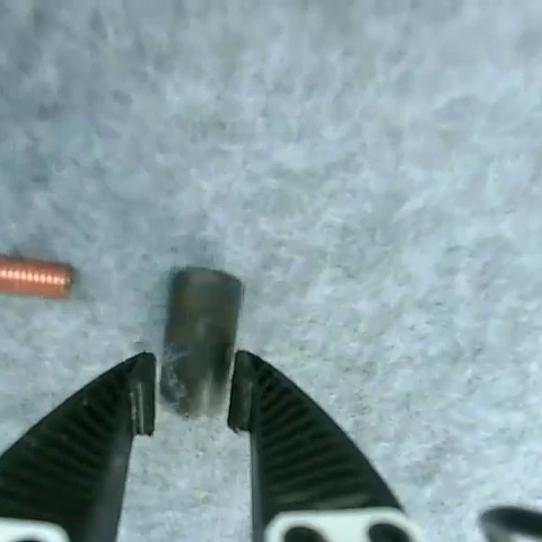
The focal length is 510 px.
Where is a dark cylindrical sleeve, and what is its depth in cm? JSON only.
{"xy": [201, 339], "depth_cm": 12.2}
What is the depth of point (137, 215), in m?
0.122
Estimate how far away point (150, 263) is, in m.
0.129
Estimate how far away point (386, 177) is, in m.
0.119
